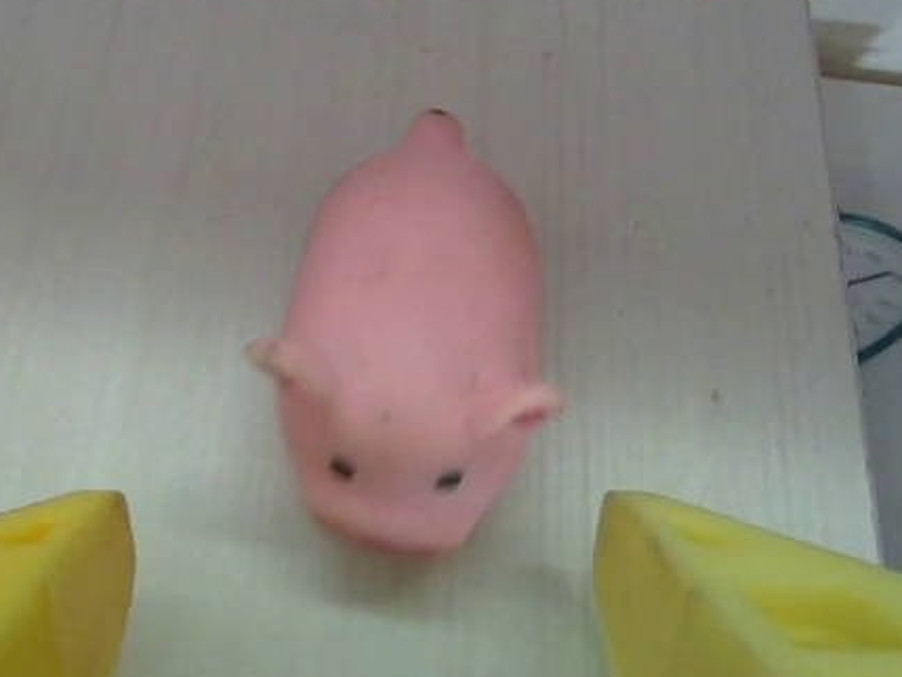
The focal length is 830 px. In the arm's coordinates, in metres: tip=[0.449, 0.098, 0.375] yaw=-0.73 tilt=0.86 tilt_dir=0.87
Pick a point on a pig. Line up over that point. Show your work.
Pig: at (411, 343)
Where the gripper would land: (365, 532)
Gap right in the picture ≈ 0.005 m
Gap up in the picture ≈ 0.018 m
Picture right, in the arm's axes = (cos(yaw), sin(yaw)) = (cos(-0.73), sin(-0.73)) = (0.745, -0.667)
Picture up, in the arm's axes = (-sin(yaw), cos(yaw)) = (0.667, 0.745)
Move = gap right × picture right + gap up × picture up = 0.005 × (0.745, -0.667) + 0.018 × (0.667, 0.745) = (0.016, 0.010) m
Target = tip + move = (0.449, 0.098) + (0.016, 0.010) = (0.465, 0.108) m
Length of the move = √(0.016² + 0.010²) = 0.019 m
Lined up to begin with (within 0.02 m)? 0.019 < 0.02, so yes
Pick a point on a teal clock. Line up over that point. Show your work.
Teal clock: at (888, 284)
Where the gripper would land: (365, 532)
Gap right in the picture ≈ 0.256 m
Gap up in the picture ≈ 0.132 m
Picture right, in the arm's axes = (cos(yaw), sin(yaw)) = (cos(-0.73), sin(-0.73)) = (0.745, -0.667)
Picture up, in the arm's axes = (-sin(yaw), cos(yaw)) = (0.667, 0.745)
Move = gap right × picture right + gap up × picture up = 0.256 × (0.745, -0.667) + 0.132 × (0.667, 0.745) = (0.279, -0.072) m
Target = tip + move = (0.449, 0.098) + (0.279, -0.072) = (0.728, 0.026) m
Length of the move = √(0.279² + (-0.072)²) = 0.288 m
Lined up to begin with (within 0.02 m)? 0.288 ≥ 0.02, so no
